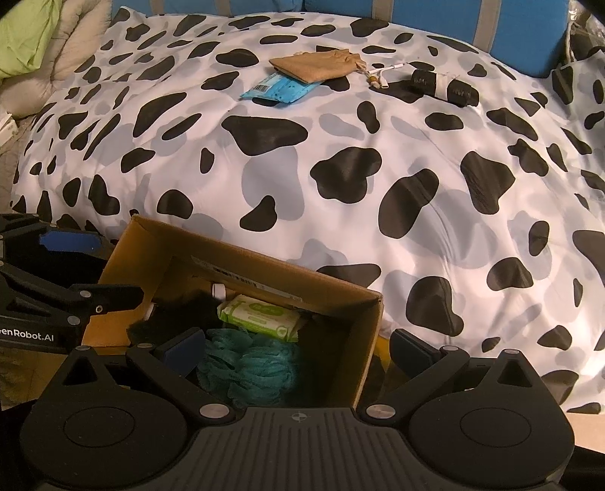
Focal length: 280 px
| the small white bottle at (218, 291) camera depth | 36.8 centimetres. |
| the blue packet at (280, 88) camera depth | 32.0 centimetres. |
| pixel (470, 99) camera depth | 30.3 centimetres. |
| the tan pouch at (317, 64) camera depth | 32.4 centimetres. |
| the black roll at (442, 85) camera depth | 28.8 centimetres. |
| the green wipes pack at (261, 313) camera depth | 32.7 centimetres. |
